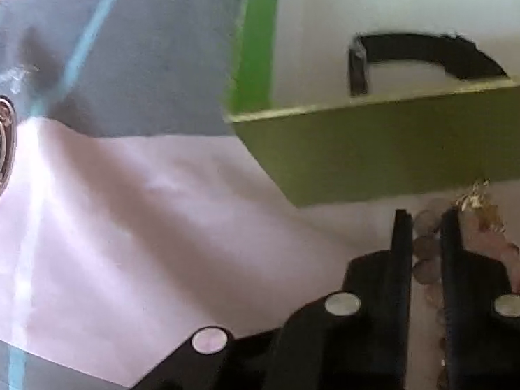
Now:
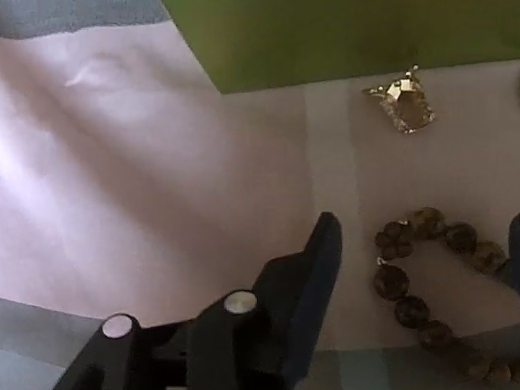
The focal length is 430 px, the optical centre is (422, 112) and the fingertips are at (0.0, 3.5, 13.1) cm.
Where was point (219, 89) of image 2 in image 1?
[293, 203]
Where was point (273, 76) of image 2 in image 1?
[343, 193]
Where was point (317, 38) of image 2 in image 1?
[385, 163]
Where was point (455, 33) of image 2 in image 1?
[514, 152]
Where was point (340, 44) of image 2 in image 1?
[406, 166]
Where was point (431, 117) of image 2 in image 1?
[495, 229]
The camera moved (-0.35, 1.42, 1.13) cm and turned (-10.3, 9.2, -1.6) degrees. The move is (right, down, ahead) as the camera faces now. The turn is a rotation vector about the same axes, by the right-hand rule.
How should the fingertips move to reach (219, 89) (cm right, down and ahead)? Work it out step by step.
In image 1: (293, 203)
Lens distortion: too large to triangulate
Estimated depth ≈ 14.7 cm
Right of the camera ≈ -7.5 cm
Down from the camera ≈ -0.9 cm
From the fingertips = (right, down, depth) - fingertips = (-7.5, -0.9, 14.7) - (0.0, 3.5, 13.1) = (-7.5, -4.4, 1.6) cm
Between the fingers? no
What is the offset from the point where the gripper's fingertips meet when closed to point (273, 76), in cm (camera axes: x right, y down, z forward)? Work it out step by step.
In image 1: (343, 193)
Lens distortion: too large to triangulate
Estimated depth ≈ 14.6 cm
Right of the camera ≈ -5.3 cm
Down from the camera ≈ -1.3 cm
From the fingertips = (right, down, depth) - fingertips = (-5.3, -1.3, 14.6) - (0.0, 3.5, 13.1) = (-5.3, -4.8, 1.5) cm
Between the fingers? no
